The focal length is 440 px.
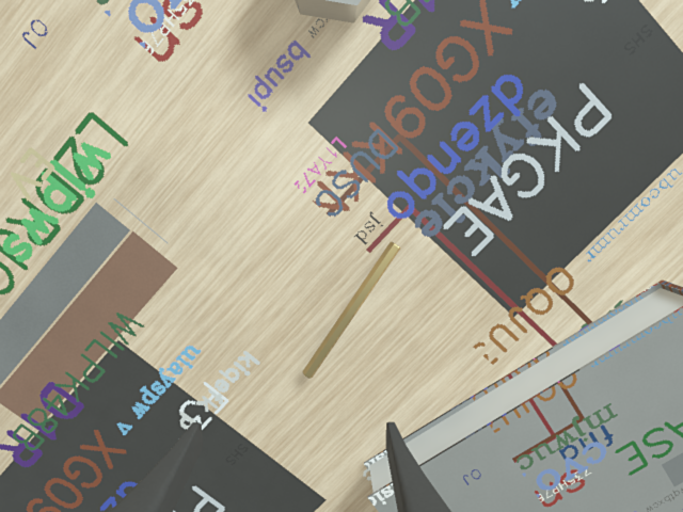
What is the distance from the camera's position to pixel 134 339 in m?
0.170

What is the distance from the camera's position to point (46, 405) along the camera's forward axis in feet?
0.573

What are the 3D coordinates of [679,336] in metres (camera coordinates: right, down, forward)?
(0.119, 0.028, 0.155)

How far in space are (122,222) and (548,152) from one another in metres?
0.158

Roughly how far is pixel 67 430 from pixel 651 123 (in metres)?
0.254

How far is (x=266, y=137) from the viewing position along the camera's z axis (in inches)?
6.16

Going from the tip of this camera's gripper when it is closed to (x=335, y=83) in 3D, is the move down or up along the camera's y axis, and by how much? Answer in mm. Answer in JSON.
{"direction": "up", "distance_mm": 107}

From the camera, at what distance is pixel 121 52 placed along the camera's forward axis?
0.149 metres

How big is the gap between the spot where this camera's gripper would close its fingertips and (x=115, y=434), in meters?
0.106

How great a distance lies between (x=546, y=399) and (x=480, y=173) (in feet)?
0.281

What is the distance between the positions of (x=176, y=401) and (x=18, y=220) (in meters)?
0.090

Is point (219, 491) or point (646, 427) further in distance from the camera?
point (219, 491)

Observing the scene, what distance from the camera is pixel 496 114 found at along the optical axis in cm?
15.7

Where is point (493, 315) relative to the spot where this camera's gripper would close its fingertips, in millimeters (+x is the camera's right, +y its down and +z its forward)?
(72, -23, 59)

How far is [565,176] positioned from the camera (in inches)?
6.39

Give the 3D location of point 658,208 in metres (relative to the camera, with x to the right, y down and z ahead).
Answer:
(0.120, -0.018, 0.166)

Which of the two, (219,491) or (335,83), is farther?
(219,491)

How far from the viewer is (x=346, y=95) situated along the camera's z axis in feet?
0.506

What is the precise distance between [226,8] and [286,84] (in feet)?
0.102

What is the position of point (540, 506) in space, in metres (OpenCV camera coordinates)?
(0.076, 0.096, 0.167)

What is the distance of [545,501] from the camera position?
16.7cm

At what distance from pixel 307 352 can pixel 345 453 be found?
0.048 m

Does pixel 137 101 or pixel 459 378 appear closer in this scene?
pixel 137 101

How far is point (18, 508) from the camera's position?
183 mm

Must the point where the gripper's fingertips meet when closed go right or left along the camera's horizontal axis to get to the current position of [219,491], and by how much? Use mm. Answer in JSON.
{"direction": "left", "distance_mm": 39}
